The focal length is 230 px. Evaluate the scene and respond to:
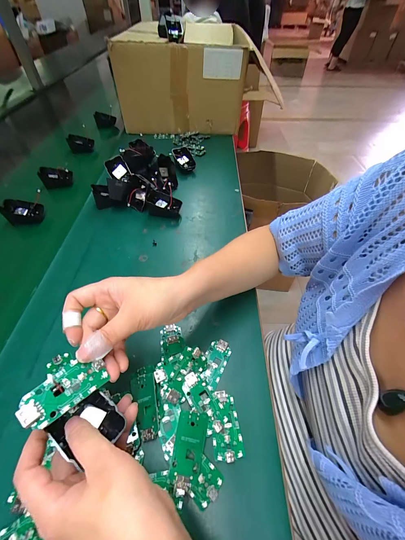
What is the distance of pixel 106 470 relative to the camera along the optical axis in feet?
0.52

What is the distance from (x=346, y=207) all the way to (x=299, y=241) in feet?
0.23

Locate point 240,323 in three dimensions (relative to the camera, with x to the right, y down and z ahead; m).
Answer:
(0.056, 0.078, 0.343)

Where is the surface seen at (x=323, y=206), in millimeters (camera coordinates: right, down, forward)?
(138, -73, 268)

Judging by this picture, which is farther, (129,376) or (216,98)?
(216,98)

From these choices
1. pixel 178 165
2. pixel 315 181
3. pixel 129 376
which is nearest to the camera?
pixel 129 376

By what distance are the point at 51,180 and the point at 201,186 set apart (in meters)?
0.35

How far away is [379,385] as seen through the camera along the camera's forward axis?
0.19 metres

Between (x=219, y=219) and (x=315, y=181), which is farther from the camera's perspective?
(x=315, y=181)

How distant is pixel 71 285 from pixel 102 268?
5.3cm

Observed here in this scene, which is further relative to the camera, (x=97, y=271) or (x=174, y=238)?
(x=174, y=238)

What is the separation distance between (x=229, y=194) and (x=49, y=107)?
3.759 feet

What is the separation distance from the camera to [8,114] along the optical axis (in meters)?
1.11

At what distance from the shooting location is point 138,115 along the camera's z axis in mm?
763

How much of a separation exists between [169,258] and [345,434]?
0.33 m

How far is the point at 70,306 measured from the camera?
217mm

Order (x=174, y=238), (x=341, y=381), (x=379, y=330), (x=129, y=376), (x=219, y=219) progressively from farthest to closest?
(x=219, y=219) → (x=174, y=238) → (x=129, y=376) → (x=341, y=381) → (x=379, y=330)

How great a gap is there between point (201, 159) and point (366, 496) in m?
0.69

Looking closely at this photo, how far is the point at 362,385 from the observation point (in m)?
0.20

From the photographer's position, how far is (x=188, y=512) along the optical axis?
8.44 inches

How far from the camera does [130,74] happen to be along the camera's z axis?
0.62 meters

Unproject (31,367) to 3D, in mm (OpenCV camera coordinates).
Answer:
(-217, 124, 295)

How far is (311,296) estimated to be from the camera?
0.30m
